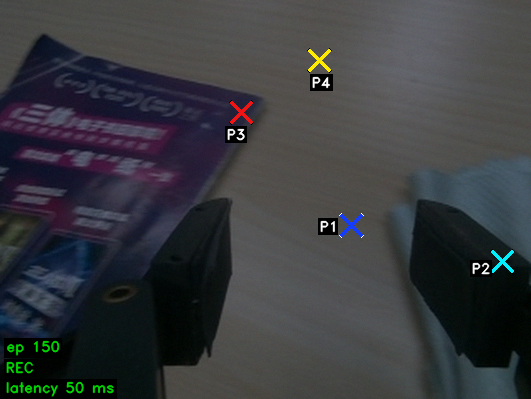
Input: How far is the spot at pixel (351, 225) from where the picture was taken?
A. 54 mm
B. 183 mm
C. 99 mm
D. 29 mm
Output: B
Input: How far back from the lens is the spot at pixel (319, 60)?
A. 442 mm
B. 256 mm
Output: B
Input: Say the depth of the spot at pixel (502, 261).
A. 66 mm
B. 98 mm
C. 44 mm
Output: A
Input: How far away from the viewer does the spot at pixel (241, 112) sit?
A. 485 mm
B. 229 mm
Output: B
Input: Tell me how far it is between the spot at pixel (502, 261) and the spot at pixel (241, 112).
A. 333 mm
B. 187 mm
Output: B
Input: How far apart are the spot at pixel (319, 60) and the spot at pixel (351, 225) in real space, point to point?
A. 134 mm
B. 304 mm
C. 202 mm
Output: A
